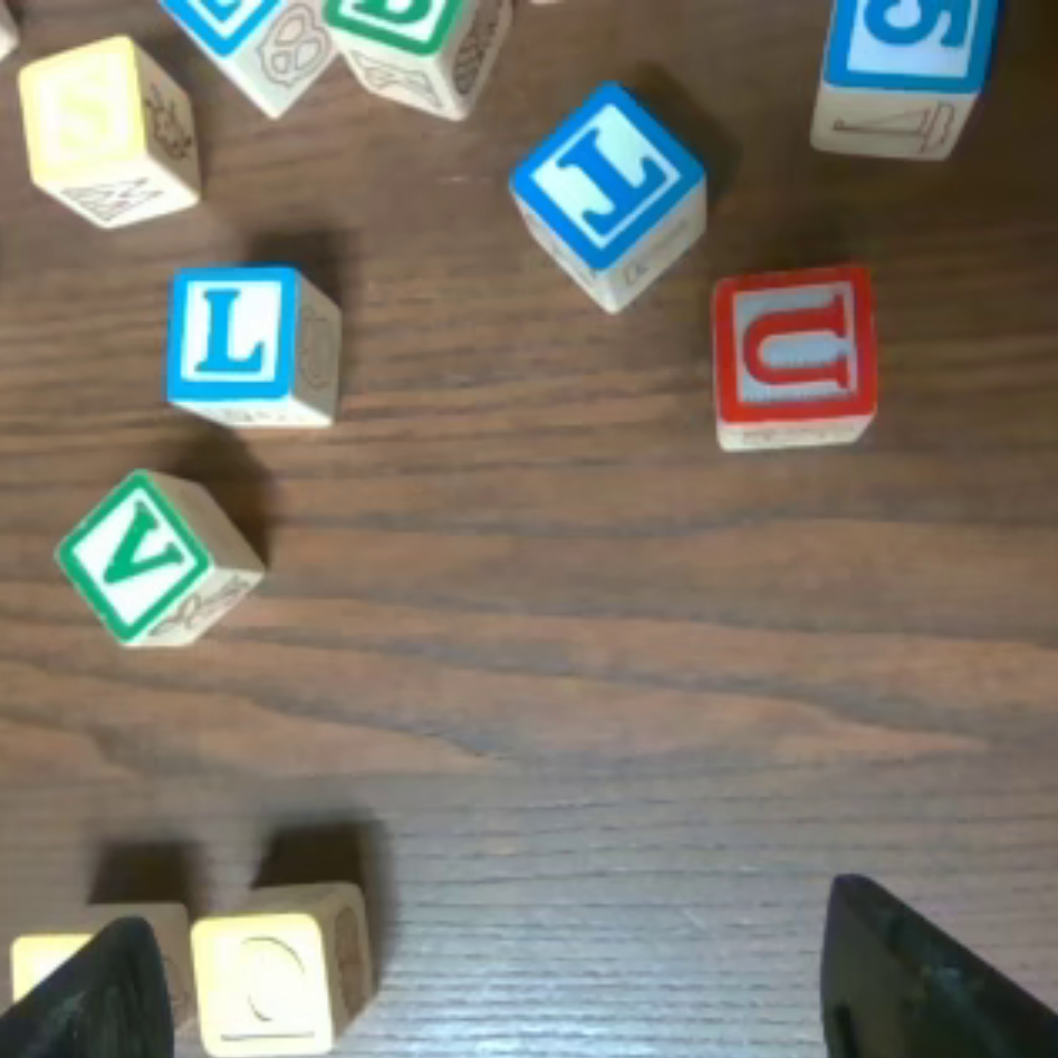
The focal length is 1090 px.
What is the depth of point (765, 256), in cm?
24.4
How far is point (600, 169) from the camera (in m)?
0.223
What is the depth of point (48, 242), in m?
0.286
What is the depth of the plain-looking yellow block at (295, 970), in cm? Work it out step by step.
Actual size: about 3.8 cm
Edges: (198, 979), (368, 964)
Size in pixels = sqrt((368 - 198)^2 + (979 - 964)^2) = 171 px
Depth = focal length * actual size / size in pixels = 1090 * 3.8 / 171 = 24.2 cm
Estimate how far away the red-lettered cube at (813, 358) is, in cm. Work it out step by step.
Actual size: about 3.0 cm
Edges: (714, 363), (875, 355)
Size in pixels = sqrt((875 - 714)^2 + (363 - 355)^2) = 161 px
Depth = focal length * actual size / size in pixels = 1090 * 3.0 / 161 = 20.3 cm
